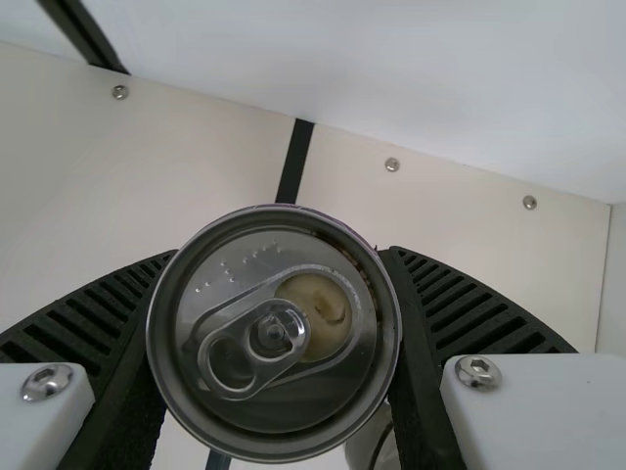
What's the camera depth reading for the surface at [236, 309], in cm? Number only.
=> 8.4
Estimate the true distance between the surface at [29, 325] and the surface at [236, 309]. Use cm. Number only.
=> 4.1
Depth estimate for the surface at [183, 355], please. Use cm. Number only.
=> 8.2
What's the as-the-crow-flies distance from the surface at [571, 34] to the surface at [25, 207], in cm? Number only.
=> 40.5
Quick one: the surface at [571, 34] or the surface at [25, 207], which is farther out from the camera?
=> surface at [25, 207]
